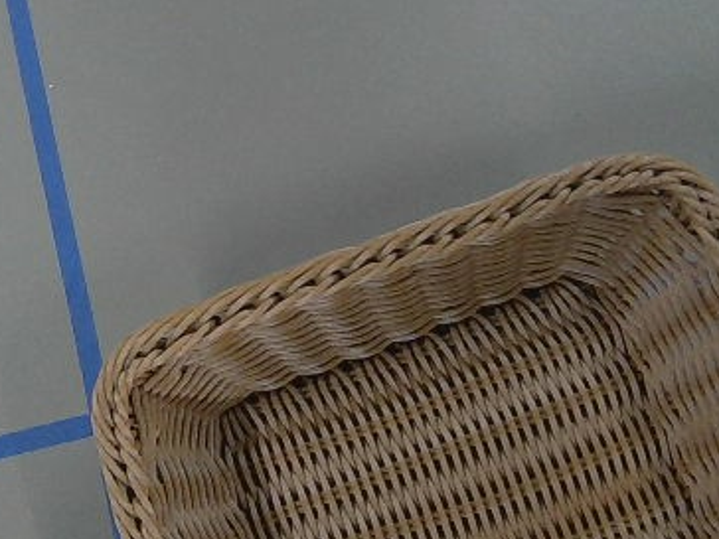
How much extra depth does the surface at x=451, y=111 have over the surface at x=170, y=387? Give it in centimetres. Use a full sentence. Relative to the surface at x=170, y=387, the surface at x=451, y=111 is further back by 7.3 centimetres.
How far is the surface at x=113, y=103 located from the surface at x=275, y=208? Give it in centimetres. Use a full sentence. The distance separating the surface at x=113, y=103 and the surface at x=275, y=208 is roughly 9.1 centimetres.
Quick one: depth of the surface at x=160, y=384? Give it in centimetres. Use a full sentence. The surface at x=160, y=384 lies at roughly 34.0 centimetres from the camera.
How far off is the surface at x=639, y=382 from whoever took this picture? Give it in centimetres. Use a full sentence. As far as I can tell, the surface at x=639, y=382 is 38.7 centimetres from the camera.
